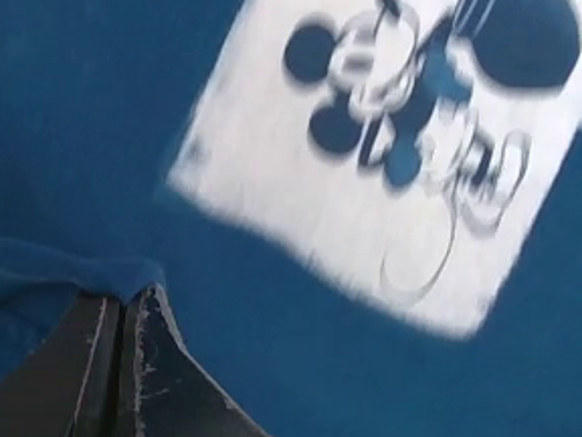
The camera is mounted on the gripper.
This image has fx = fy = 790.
Query: dist the spot at x=378, y=132 to the spot at x=500, y=419 in millimeters? Roughly is fine. Answer in a sentence.
Result: The 3D distance between the spot at x=378, y=132 and the spot at x=500, y=419 comes to 162 mm.
Query: closest to cam between the spot at x=378, y=132 and the spot at x=574, y=391? Answer in a sentence.
Result: When the spot at x=378, y=132 and the spot at x=574, y=391 are compared by distance to the camera, the closer is the spot at x=378, y=132.
Query: Could you estimate how far the spot at x=473, y=268 is from the camera in millimeters? Roughly is fine. Tell me briefly.
Result: The spot at x=473, y=268 sits 387 mm from the camera.
Query: distance from the spot at x=160, y=225 to the spot at x=564, y=415 in millimeters? Roughly is fine. Answer in a sentence.
Result: The estimated distance from the spot at x=564, y=415 to the spot at x=160, y=225 is 246 mm.
Query: So which is further, the spot at x=160, y=225 or the spot at x=564, y=415? Answer in a sentence.
Result: Of the pair the spot at x=160, y=225 and the spot at x=564, y=415, the one farther out is the spot at x=564, y=415.
